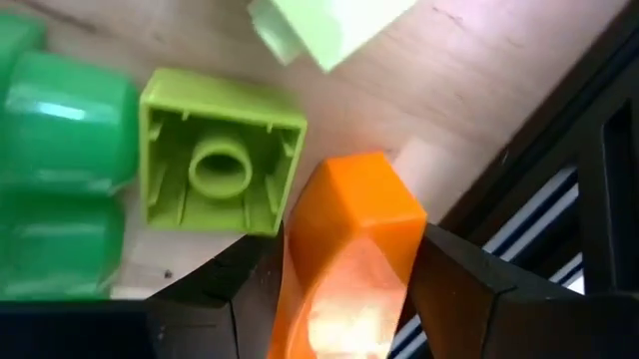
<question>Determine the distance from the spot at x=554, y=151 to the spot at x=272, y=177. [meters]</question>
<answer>0.089</answer>
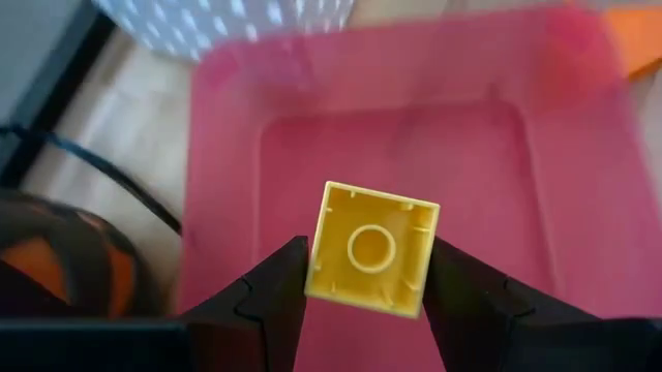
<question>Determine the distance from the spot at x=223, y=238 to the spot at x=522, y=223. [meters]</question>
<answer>0.165</answer>
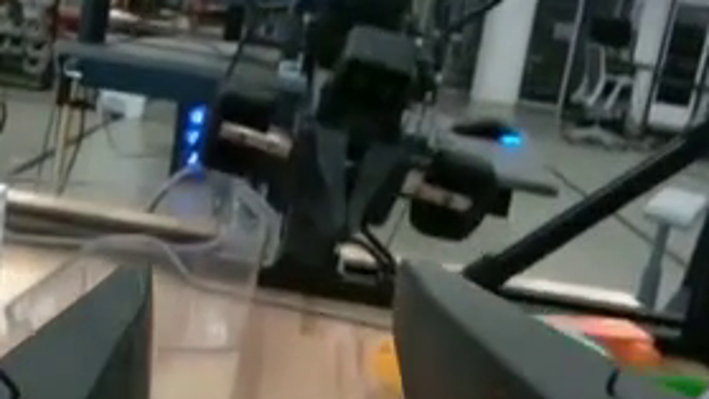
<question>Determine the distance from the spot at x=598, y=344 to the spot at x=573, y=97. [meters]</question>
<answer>4.436</answer>
